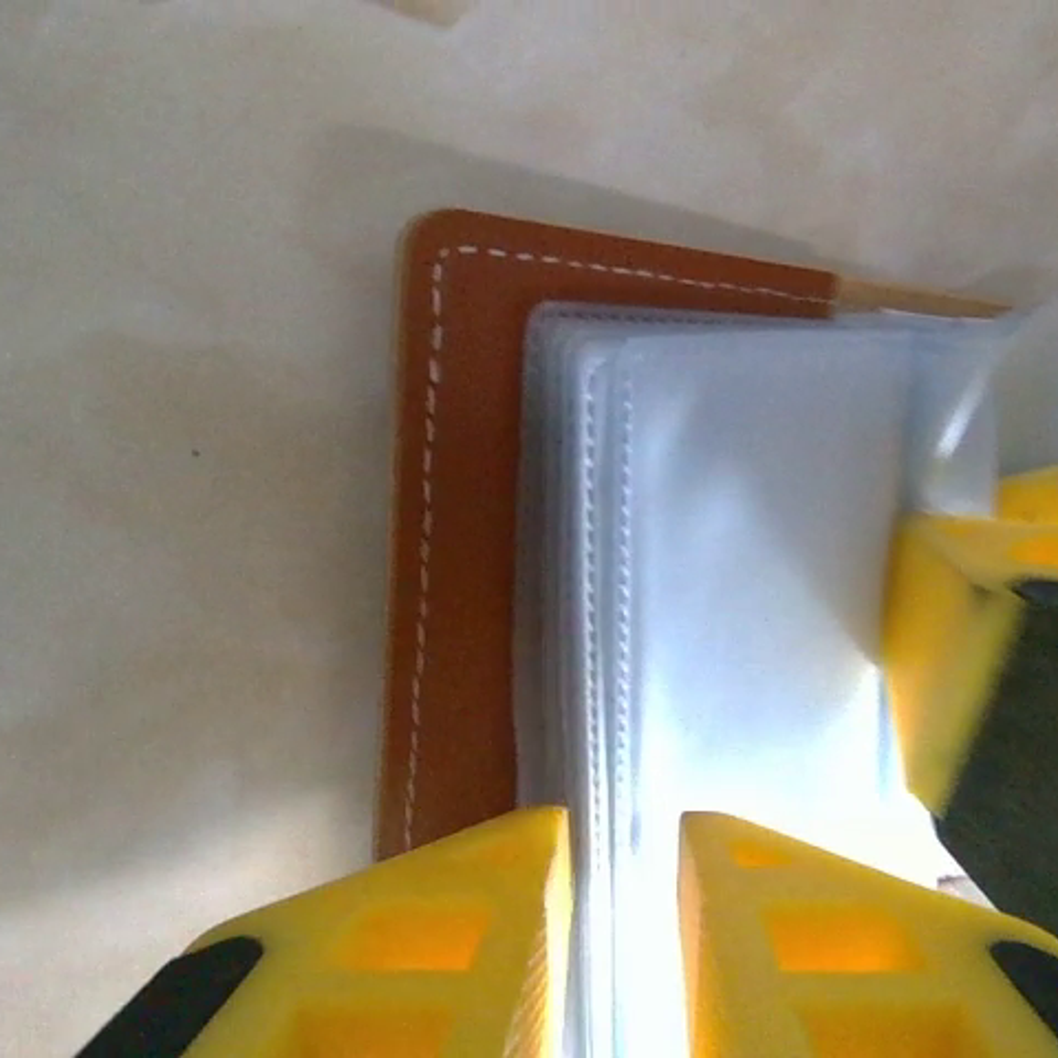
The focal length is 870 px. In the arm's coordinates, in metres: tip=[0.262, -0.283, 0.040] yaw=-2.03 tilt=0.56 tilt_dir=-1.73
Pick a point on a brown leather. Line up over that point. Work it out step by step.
Brown leather: at (472, 270)
Spot straight below the gripper: (604, 830)
Gap right in the image ≈ -0.006 m
Gap up in the image ≈ 0.061 m
Image right, in the arm's axes = (cos(yaw), sin(yaw)) = (cos(-2.03), sin(-2.03)) = (-0.443, -0.896)
Image up, in the arm's axes = (-sin(yaw), cos(yaw)) = (0.896, -0.443)
Move = gap right × image right + gap up × image up = -0.006 × (-0.443, -0.896) + 0.061 × (0.896, -0.443) = (0.057, -0.022) m
Target = tip + move = (0.262, -0.283) + (0.057, -0.022) = (0.319, -0.305) m
Length of the move = √(0.057² + (-0.022)²) = 0.061 m
Lined up before moving (within 0.02 m)? 0.061 ≥ 0.02, so no
